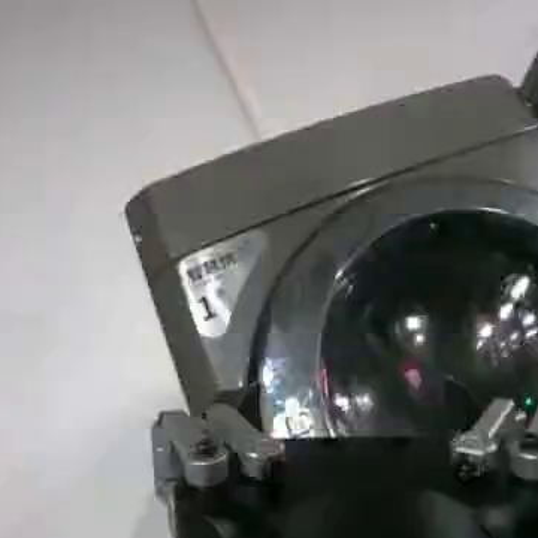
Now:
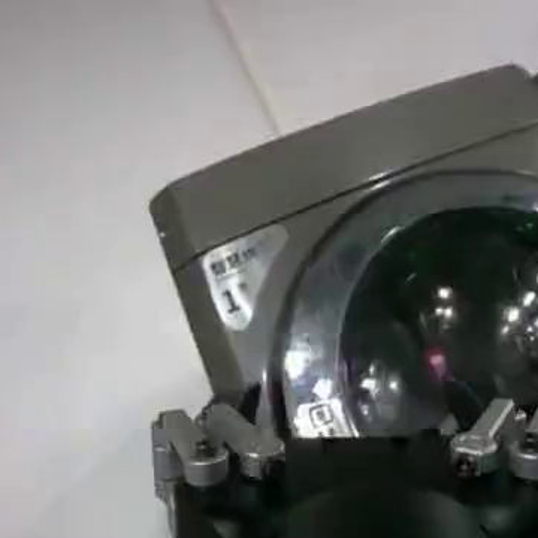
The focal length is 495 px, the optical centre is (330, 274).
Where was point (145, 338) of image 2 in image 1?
[122, 347]
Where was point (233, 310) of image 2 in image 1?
[210, 316]
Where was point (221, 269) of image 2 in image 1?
[198, 275]
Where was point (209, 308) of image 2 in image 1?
[185, 315]
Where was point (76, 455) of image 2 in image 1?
[47, 468]
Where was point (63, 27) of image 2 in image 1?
[45, 31]
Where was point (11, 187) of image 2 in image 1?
out of view
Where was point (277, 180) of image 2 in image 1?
[257, 185]
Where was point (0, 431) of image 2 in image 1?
out of view
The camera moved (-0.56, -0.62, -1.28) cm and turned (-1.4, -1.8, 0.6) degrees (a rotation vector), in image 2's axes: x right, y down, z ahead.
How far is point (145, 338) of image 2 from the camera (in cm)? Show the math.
Match in image 1: (122, 347)
Lens distortion: small
Corrected for the turn = (122, 347) rotated by (1.4, 1.8, -0.6) degrees = (141, 336)
Disparity in x = 141 − 145 = -4 px, too small to triangulate
Estimated depth ≈ 128.4 cm
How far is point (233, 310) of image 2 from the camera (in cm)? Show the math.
Match in image 1: (210, 316)
Lens distortion: small
Corrected for the turn = (210, 316) rotated by (1.4, 1.8, -0.6) degrees = (227, 305)
Disparity in x = 227 − 233 = -6 px, too small to triangulate
Estimated depth ≈ 64.5 cm
